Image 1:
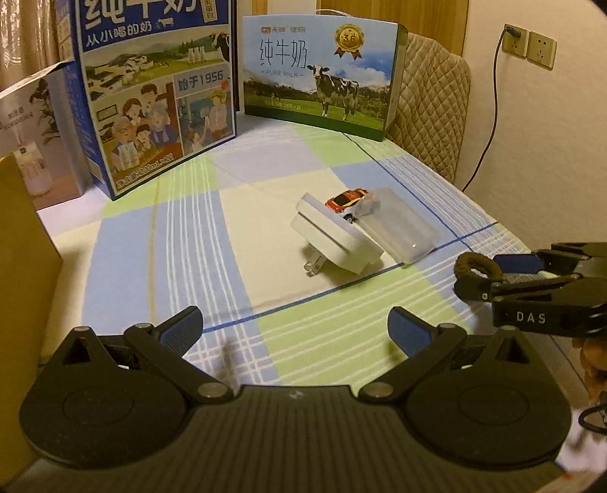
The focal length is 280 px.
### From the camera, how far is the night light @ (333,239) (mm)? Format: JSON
{"answer_mm": 194}

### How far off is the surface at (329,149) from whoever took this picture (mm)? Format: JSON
{"answer_mm": 406}

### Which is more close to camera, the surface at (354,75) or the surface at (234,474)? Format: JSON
{"answer": "surface at (234,474)"}

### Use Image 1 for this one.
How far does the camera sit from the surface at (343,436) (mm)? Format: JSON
{"answer_mm": 46}

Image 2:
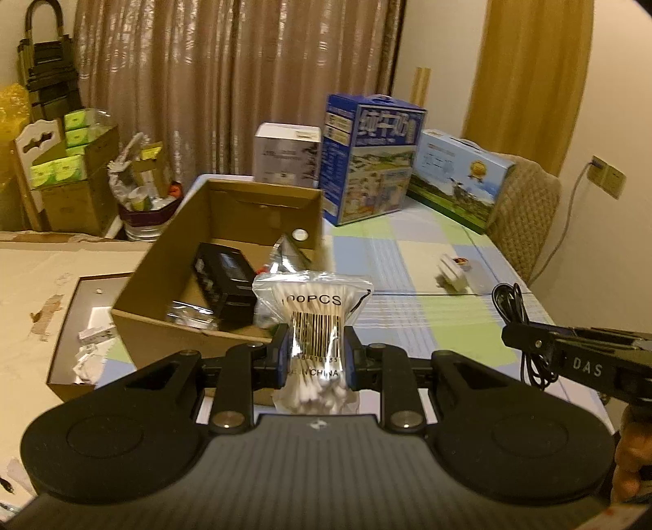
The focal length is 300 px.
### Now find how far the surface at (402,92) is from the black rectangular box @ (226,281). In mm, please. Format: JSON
{"answer_mm": 1322}

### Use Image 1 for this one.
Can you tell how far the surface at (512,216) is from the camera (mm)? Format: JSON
{"answer_mm": 669}

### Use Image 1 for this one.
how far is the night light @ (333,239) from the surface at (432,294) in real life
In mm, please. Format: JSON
{"answer_mm": 104}

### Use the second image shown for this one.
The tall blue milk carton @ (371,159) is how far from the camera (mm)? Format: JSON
{"answer_mm": 625}

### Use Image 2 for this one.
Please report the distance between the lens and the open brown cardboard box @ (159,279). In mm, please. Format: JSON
{"answer_mm": 366}

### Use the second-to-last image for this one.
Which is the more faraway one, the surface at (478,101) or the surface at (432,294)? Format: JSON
{"answer": "surface at (478,101)"}

